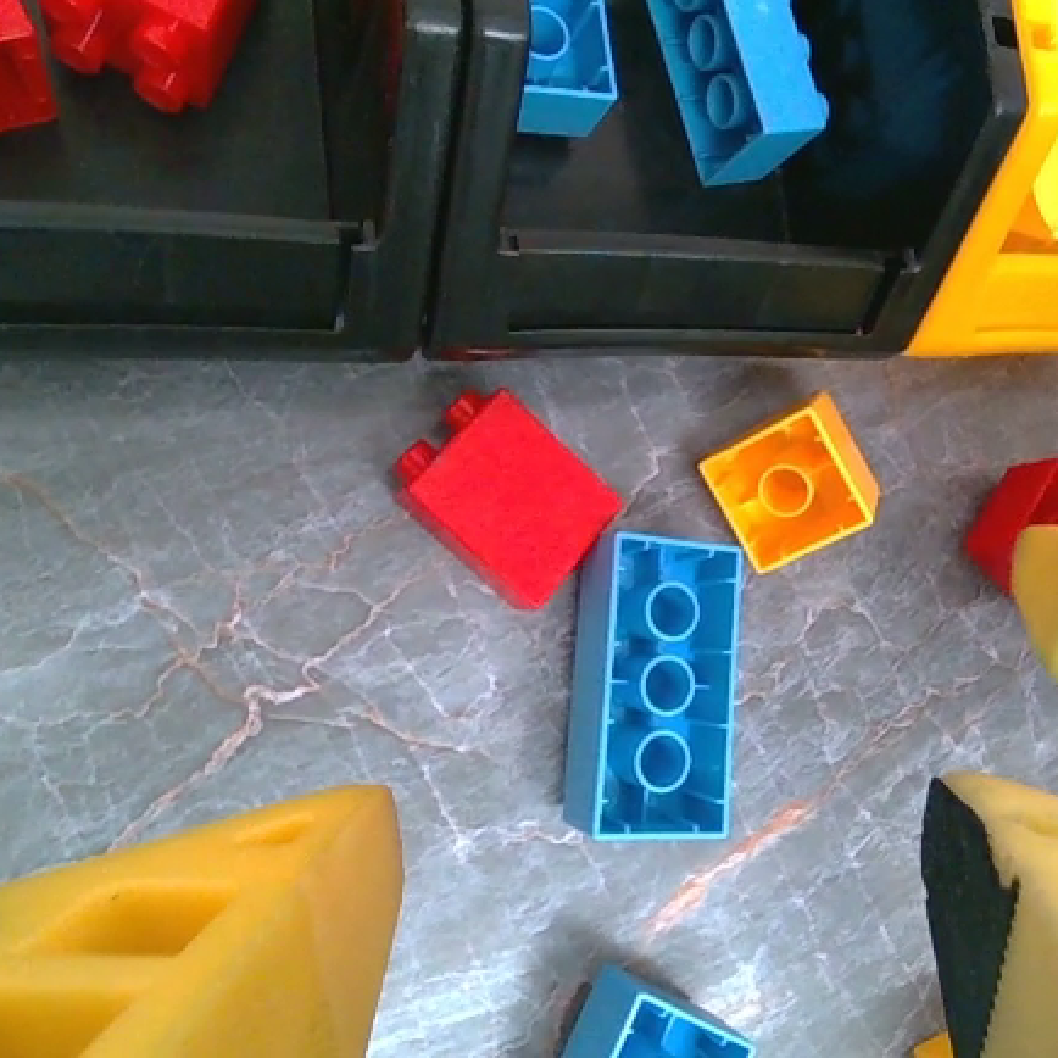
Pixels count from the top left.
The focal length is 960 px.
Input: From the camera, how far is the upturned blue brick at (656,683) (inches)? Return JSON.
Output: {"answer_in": 8.4}
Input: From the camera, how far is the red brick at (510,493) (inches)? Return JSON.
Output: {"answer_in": 8.1}
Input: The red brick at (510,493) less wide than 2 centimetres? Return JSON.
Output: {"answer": false}
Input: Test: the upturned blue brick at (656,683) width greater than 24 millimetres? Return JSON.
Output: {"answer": true}
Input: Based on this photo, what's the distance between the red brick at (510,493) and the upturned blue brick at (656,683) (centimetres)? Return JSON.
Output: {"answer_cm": 5.3}
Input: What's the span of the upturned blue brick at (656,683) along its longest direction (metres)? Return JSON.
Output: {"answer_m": 0.064}
